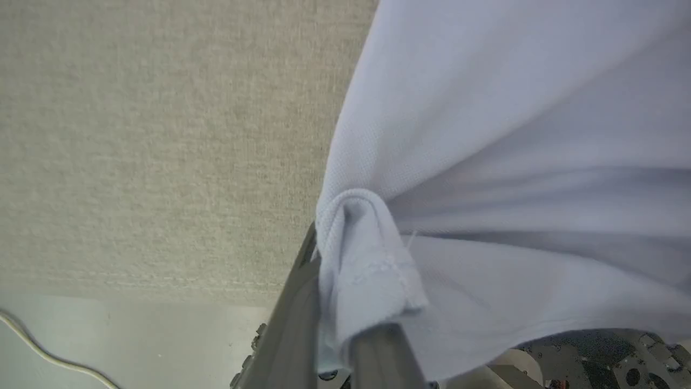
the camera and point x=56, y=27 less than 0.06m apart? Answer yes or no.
no

